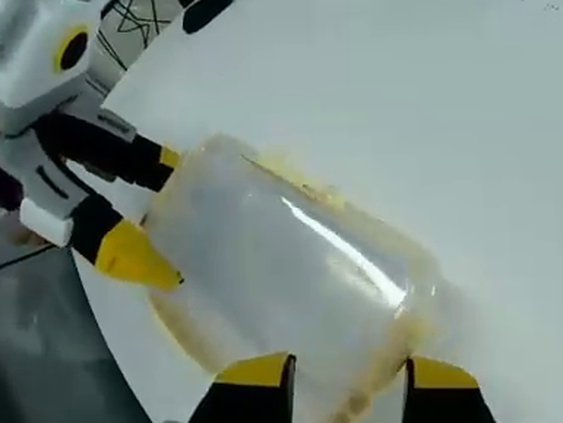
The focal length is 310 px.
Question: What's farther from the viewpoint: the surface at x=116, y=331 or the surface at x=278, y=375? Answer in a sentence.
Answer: Comparing how far the surface at x=116, y=331 and the surface at x=278, y=375 are from the camera, the farther is the surface at x=116, y=331.

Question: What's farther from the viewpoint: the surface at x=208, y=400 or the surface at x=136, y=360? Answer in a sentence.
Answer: Comparing how far the surface at x=208, y=400 and the surface at x=136, y=360 are from the camera, the farther is the surface at x=136, y=360.

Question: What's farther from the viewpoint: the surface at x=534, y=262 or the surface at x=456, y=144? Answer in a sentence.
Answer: Comparing how far the surface at x=534, y=262 and the surface at x=456, y=144 are from the camera, the farther is the surface at x=456, y=144.

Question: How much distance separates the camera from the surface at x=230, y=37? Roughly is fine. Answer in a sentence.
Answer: The camera is separated from the surface at x=230, y=37 by 389mm.

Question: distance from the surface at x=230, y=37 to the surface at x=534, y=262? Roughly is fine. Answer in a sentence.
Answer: The direct distance between the surface at x=230, y=37 and the surface at x=534, y=262 works out to 442mm.

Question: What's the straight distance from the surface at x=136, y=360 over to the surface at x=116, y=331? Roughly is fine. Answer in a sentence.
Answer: The actual distance between the surface at x=136, y=360 and the surface at x=116, y=331 is close to 49mm.

